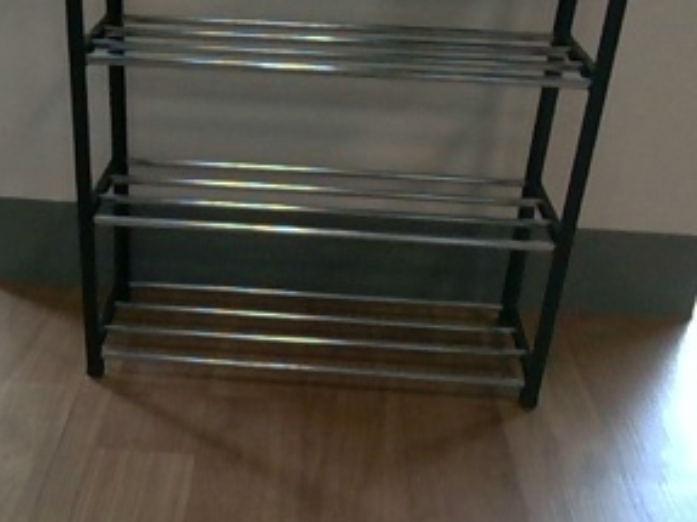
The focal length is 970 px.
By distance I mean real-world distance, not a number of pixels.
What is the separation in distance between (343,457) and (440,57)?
1.651 feet

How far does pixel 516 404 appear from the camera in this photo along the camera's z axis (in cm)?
107.8

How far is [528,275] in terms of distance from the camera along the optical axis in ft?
4.303

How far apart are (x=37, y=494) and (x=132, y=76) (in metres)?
0.591

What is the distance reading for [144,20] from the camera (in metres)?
1.160

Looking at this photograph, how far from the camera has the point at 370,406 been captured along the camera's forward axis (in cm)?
104.7

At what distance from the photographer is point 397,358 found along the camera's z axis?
116.4 centimetres

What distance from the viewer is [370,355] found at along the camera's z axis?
45.90 inches

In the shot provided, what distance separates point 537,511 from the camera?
907mm

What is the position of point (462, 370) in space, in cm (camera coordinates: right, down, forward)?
(13.1, 12.9, 114.3)

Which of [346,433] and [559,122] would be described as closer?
[346,433]

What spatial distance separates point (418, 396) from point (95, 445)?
1.175ft

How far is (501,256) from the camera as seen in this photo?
52.02 inches

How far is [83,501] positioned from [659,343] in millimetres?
740

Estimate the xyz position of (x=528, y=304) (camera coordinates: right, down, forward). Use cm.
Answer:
(23.5, 6.1, 132.6)

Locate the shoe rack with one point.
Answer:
(329, 105)
